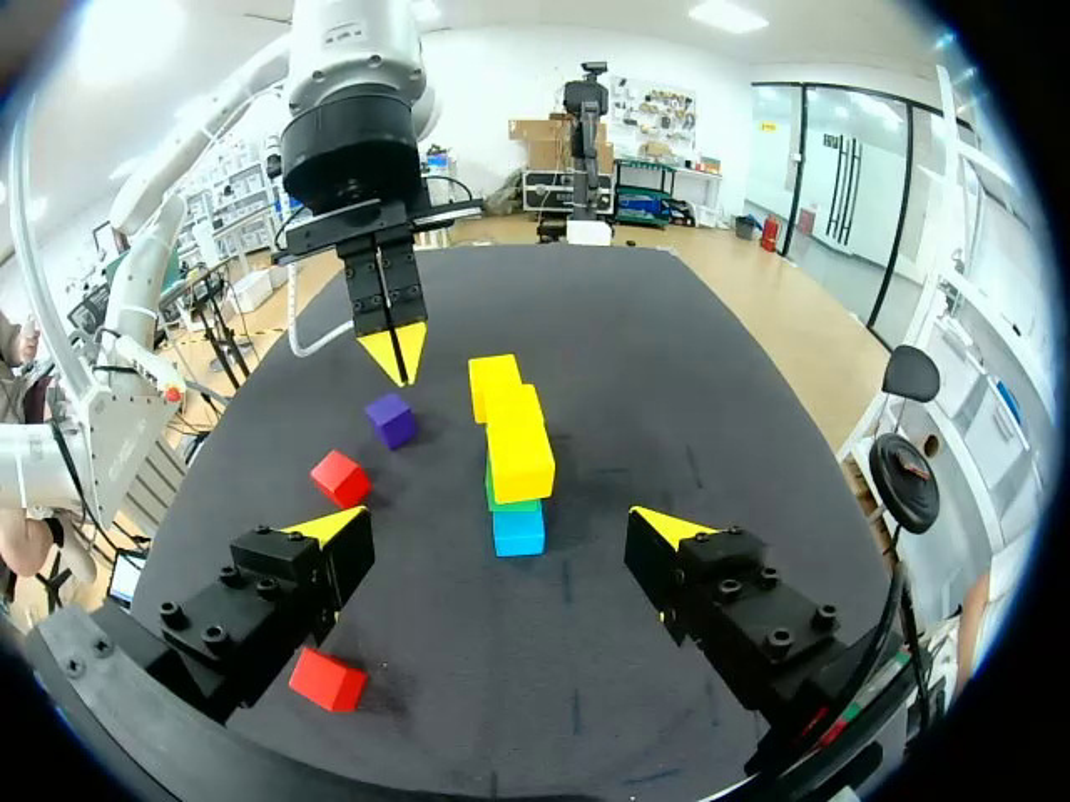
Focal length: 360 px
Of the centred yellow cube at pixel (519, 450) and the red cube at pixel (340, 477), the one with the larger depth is the red cube.
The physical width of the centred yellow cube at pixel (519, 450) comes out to 30 mm.
